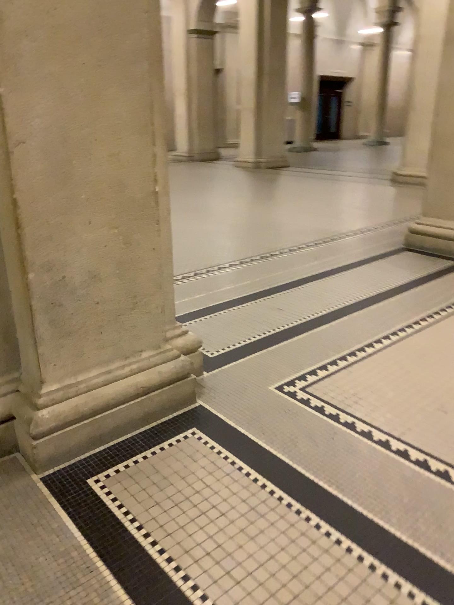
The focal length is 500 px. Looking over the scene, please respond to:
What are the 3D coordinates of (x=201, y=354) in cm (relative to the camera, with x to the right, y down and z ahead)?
(-13, 31, 262)

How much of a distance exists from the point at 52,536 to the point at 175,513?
1.23 feet

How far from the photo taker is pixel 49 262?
1715 millimetres

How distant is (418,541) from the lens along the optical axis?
1504mm

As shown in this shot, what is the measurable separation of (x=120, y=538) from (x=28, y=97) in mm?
1359

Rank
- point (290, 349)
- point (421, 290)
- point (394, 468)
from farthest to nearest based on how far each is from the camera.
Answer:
point (421, 290), point (290, 349), point (394, 468)

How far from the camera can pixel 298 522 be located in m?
1.58

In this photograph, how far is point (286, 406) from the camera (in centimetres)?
221

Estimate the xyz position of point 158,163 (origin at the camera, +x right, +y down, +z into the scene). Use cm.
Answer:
(-26, -51, 192)

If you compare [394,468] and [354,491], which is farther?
[394,468]

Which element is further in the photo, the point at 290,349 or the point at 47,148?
the point at 290,349

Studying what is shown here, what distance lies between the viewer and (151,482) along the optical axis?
1.75 meters

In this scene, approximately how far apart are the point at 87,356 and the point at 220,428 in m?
0.61

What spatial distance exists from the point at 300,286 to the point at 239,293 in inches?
19.5

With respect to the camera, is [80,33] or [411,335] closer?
[80,33]

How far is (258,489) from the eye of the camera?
172 centimetres

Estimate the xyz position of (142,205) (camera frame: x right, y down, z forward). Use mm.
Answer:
(-316, -339, 1889)

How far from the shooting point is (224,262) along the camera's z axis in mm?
4270

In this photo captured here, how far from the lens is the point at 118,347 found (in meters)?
1.99

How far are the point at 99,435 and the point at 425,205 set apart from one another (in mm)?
4057

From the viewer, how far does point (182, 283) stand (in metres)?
3.75

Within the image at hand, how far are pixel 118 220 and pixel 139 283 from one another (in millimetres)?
272

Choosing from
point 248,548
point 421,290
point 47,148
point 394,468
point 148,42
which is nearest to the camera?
point 248,548
